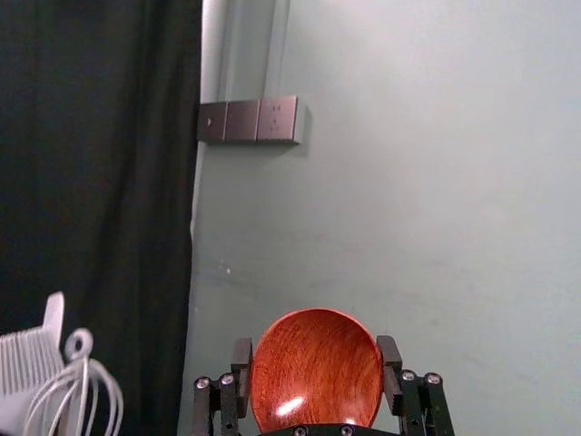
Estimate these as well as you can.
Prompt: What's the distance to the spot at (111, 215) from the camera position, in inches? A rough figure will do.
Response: 30 inches

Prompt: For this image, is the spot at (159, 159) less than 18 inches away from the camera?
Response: no

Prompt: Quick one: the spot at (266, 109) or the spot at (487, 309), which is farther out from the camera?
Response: the spot at (266, 109)

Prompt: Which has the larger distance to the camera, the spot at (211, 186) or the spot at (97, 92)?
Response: the spot at (211, 186)

